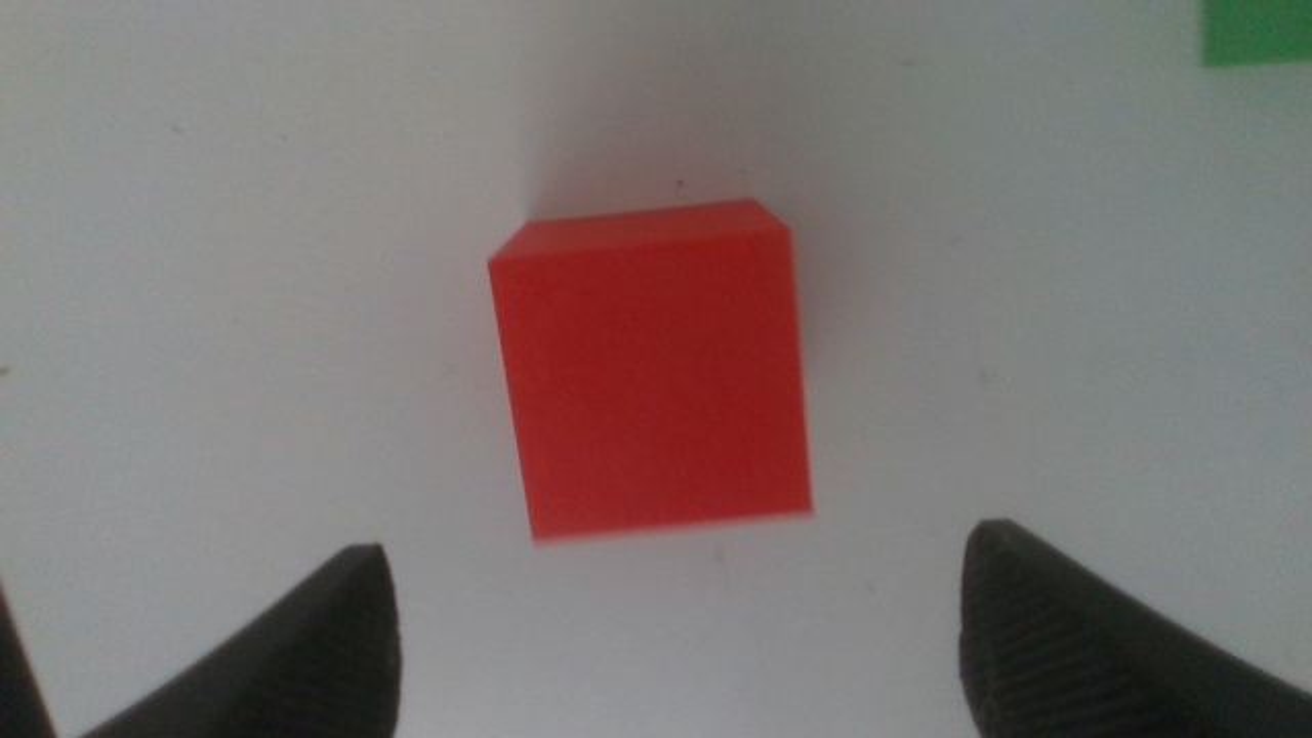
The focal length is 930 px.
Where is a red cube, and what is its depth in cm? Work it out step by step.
Location: (654, 370)
Opposite edges: (507, 386), (800, 354)
Size in pixels = sqrt((800 - 507)**2 + (386 - 354)**2) = 295 px
Actual size ~ 4.6 cm
Distance from the camera = focal length * actual size / size in pixels = 930 * 4.6 / 295 = 14.5 cm
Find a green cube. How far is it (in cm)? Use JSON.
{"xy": [1253, 31], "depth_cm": 18.0}
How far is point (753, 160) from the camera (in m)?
0.188
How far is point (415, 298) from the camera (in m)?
0.193
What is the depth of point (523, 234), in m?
0.173
